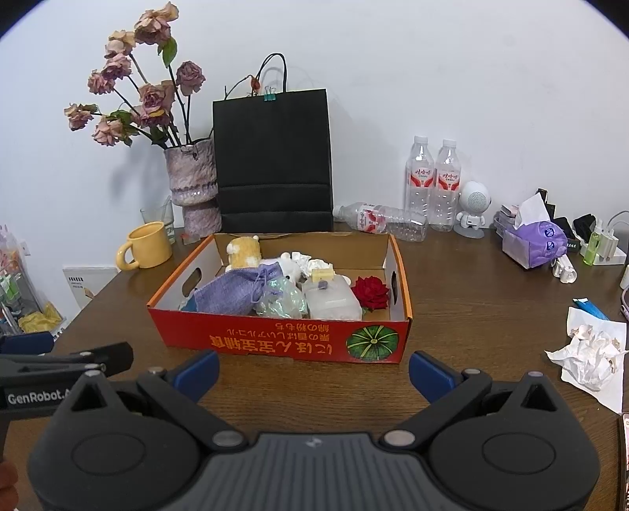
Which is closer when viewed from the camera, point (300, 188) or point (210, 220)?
point (300, 188)

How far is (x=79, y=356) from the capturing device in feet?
0.37

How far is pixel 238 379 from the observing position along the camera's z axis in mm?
326

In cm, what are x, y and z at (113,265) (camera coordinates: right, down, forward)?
(-76.7, -6.6, 92.3)

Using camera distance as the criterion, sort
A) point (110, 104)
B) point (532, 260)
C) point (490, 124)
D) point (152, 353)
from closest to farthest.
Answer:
point (152, 353) < point (532, 260) < point (490, 124) < point (110, 104)

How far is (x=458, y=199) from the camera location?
625 millimetres

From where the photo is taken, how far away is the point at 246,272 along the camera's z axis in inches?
14.48

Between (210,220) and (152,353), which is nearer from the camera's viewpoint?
(152,353)

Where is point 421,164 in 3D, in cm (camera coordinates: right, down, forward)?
(23.9, -26.7, 59.1)

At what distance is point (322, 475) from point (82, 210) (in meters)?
1.19

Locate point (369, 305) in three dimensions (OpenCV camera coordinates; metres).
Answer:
(0.077, 0.032, 0.410)

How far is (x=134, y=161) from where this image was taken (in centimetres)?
70.1

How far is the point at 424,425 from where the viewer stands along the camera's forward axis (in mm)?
60

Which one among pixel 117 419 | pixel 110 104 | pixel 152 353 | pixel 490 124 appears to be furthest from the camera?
pixel 110 104

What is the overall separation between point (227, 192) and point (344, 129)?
0.31 metres

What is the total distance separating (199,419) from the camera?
6.1 centimetres

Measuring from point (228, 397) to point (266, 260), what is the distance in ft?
0.75

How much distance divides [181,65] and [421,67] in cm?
51.5

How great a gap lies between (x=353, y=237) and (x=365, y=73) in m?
0.40

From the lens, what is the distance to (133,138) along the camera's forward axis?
660 mm

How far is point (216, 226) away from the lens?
700 mm

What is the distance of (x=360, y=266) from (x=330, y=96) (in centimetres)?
40.4

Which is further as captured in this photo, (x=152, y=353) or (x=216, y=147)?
(x=216, y=147)
